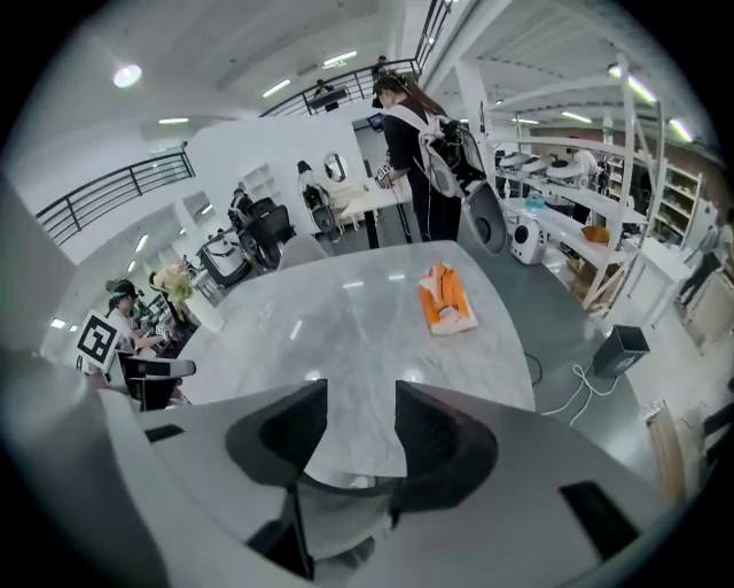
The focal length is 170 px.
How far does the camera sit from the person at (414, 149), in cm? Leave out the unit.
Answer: 73.1
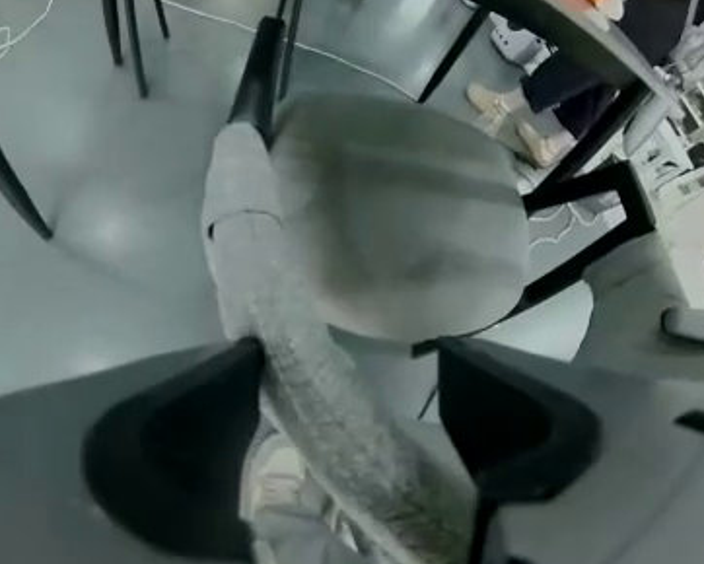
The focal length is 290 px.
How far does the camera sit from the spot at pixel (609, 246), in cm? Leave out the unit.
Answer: 33.2
